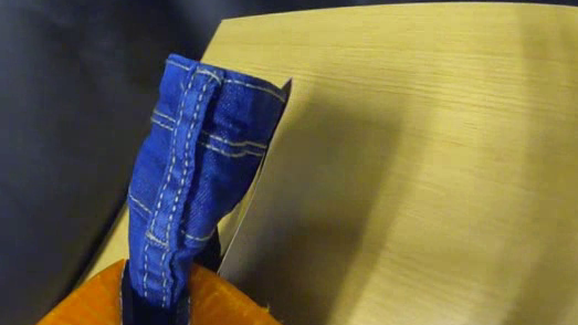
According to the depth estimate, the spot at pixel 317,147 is three hundred thirteen millimetres from the camera.
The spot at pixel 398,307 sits two hundred seven millimetres from the camera.
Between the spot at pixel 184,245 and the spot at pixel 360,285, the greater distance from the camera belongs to the spot at pixel 360,285.
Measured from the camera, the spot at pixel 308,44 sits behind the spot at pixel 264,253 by seventy-eight millimetres.
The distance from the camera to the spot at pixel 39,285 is four hundred forty-three millimetres.
